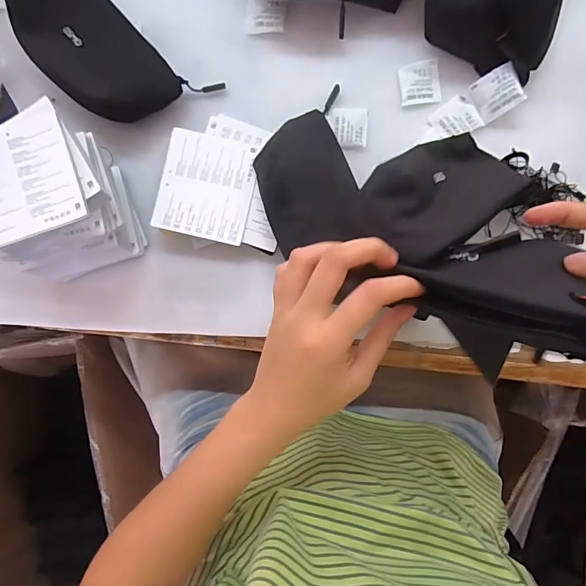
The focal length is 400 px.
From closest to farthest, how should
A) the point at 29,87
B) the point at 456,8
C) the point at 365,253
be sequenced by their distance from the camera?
1. the point at 365,253
2. the point at 456,8
3. the point at 29,87

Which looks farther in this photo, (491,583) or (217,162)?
(217,162)

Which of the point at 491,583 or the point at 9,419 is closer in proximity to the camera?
the point at 491,583

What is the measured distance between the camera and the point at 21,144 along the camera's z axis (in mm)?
354

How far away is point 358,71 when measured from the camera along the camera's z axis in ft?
1.427

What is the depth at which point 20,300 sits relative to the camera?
17.78 inches

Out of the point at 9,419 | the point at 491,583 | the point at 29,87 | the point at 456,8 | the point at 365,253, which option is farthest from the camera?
the point at 9,419

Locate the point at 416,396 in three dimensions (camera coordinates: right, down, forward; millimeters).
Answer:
(152, 130, 484)

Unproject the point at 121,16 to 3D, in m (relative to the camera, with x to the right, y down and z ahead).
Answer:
(-0.169, -0.267, 0.441)

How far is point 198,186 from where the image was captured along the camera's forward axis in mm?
413

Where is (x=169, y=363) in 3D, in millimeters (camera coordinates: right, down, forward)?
(-159, 94, 515)

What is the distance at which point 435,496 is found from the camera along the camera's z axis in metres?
0.328

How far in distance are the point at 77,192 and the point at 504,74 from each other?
15.57 inches

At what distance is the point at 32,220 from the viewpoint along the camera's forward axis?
336 mm

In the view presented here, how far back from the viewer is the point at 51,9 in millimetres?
435

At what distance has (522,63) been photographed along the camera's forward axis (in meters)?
0.402

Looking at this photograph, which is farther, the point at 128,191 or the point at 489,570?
the point at 128,191

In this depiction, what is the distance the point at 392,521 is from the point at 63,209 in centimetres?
36.1

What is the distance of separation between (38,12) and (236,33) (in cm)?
18.9

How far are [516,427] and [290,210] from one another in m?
0.551

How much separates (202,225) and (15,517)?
0.874 metres

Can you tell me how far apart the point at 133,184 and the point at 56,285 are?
0.454ft

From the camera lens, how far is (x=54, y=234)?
1.175 ft
